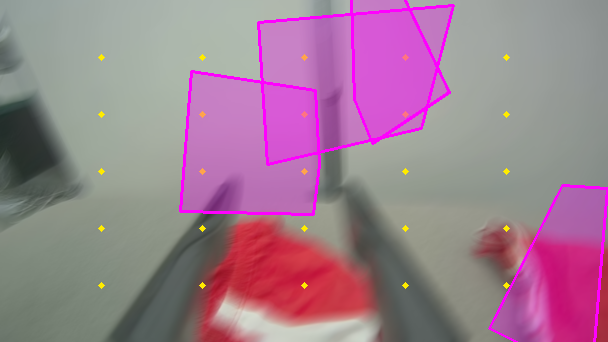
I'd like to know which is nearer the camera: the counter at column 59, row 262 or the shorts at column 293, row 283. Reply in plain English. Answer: The shorts is closer to the camera.
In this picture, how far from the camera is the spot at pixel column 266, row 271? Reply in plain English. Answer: Its depth is about 9.2 inches.
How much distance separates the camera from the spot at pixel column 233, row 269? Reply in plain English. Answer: I'd estimate 8.7 inches.
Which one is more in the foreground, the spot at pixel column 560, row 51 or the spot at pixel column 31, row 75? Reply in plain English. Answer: The spot at pixel column 560, row 51 is the nearer one.
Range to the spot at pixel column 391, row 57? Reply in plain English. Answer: Roughly 22.5 inches from the viewpoint.
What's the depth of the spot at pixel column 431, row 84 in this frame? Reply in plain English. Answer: 22.8 inches or so.
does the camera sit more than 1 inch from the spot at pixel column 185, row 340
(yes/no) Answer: Yes.
